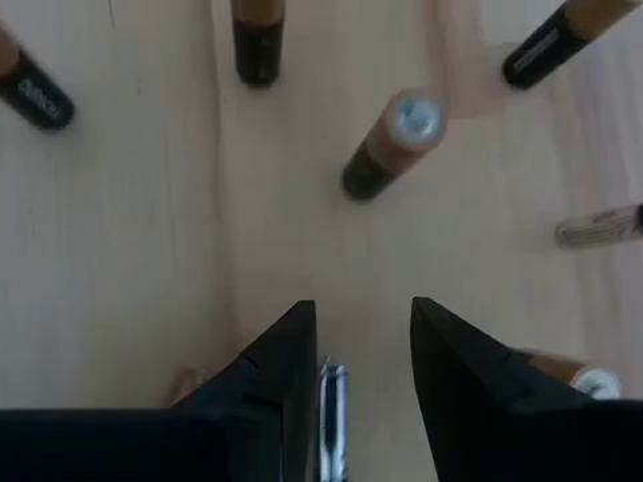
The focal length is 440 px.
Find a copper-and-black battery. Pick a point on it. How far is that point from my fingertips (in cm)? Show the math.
Where the fingertips would meet: pixel (355, 318), depth ≈ 10.9 cm
Copper-and-black battery: pixel (406, 134), depth ≈ 9.1 cm
Forward = object depth - fingertip depth = 9.1 - 10.9 = -1.8 cm
Right of the fingertips ≈ 0.9 cm
Down from the fingertips ≈ -4.1 cm
Distance = sqrt(forward^2 + right^2 + down^2) = sqrt((-1.8)^2 + 0.9^2 + (-4.1)^2) = 4.6 cm
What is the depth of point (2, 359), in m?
0.119
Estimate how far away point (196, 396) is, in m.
0.061
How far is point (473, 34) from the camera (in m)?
0.153
